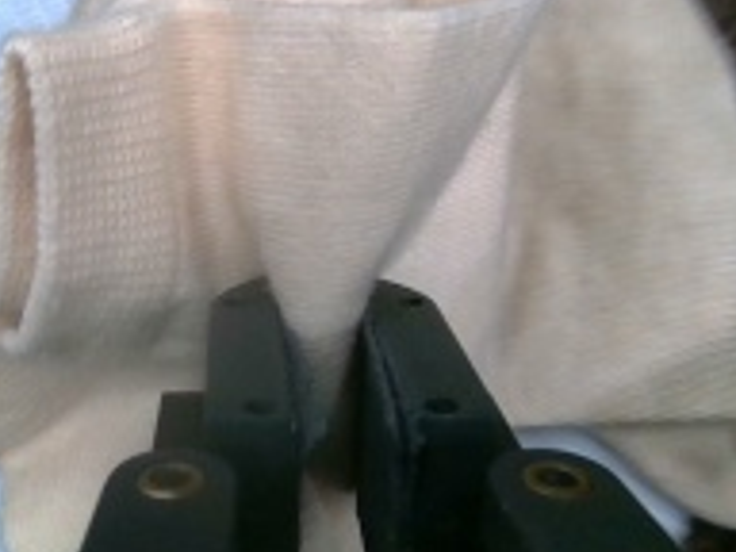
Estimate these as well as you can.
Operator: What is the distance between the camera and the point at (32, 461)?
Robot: around 0.097 metres
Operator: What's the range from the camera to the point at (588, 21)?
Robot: around 0.148 metres
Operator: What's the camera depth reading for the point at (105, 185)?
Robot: around 0.080 metres
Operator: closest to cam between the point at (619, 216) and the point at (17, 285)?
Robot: the point at (17, 285)
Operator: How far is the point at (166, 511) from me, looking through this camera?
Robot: around 0.064 metres
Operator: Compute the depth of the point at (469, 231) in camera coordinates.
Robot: around 0.127 metres
